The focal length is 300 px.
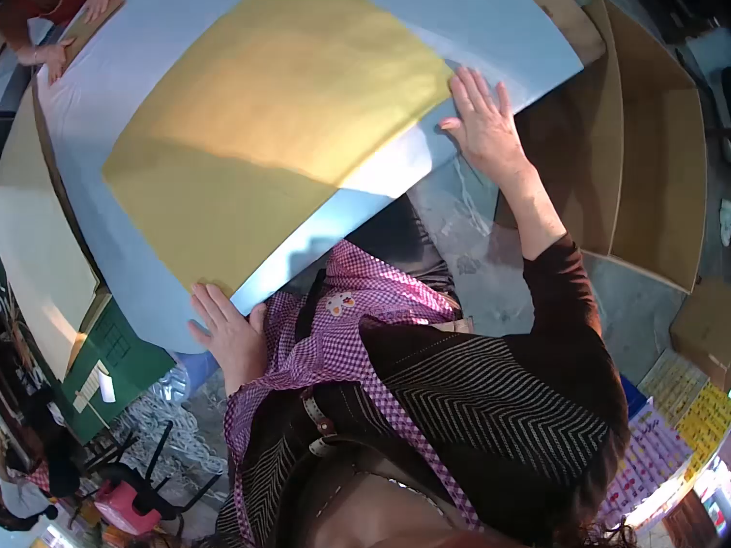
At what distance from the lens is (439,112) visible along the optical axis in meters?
0.342

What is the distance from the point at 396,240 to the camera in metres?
0.453

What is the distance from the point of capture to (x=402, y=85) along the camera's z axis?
0.335m

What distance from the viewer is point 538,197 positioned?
0.311 meters

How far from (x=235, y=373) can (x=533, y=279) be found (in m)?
0.416

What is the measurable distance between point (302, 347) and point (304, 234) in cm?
14.6

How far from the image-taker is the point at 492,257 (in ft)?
2.989

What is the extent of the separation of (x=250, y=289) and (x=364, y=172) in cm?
22.7

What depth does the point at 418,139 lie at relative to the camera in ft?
1.152

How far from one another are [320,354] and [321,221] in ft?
0.555

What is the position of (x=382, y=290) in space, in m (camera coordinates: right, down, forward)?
(0.024, 0.024, 0.434)

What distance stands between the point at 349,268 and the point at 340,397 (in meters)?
0.264

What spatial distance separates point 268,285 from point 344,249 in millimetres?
141

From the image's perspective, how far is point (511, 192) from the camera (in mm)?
324

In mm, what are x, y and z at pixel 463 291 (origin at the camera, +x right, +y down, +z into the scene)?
(314, 54, 917)

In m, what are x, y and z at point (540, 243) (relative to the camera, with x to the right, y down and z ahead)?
(0.217, -0.037, 0.321)

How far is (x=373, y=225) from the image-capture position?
1.513 ft

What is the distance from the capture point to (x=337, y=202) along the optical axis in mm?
369
